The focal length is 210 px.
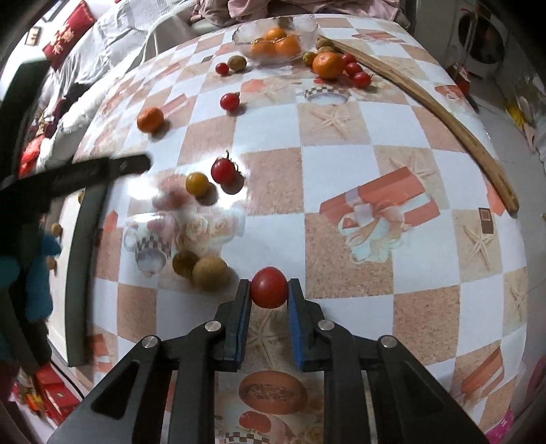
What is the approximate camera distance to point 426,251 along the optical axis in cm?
12.9

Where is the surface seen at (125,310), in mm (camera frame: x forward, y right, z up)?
(176, -152, -82)

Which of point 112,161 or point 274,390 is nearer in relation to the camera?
point 112,161

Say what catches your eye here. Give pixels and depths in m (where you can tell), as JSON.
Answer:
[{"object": "bowl", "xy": [307, 25]}, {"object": "long wooden stick", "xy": [433, 106]}, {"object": "red cherry tomato", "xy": [269, 288], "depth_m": 0.108}]

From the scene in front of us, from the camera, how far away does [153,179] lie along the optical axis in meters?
0.210

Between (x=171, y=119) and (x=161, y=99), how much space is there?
0.084m

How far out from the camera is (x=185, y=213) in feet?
0.606

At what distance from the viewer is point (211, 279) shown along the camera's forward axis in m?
0.142

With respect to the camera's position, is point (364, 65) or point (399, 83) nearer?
point (399, 83)

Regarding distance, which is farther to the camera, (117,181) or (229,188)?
(117,181)

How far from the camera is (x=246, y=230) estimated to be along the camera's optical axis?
166 mm

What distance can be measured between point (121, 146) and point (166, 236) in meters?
0.208

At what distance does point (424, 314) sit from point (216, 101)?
12.23 inches

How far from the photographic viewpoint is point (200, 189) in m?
0.174

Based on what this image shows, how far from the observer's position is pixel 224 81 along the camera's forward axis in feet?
0.768

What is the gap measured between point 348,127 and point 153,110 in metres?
0.240

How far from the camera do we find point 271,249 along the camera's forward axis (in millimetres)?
158

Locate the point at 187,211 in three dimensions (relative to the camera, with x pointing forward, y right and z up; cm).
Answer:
(18.5, -7.5, 2.0)
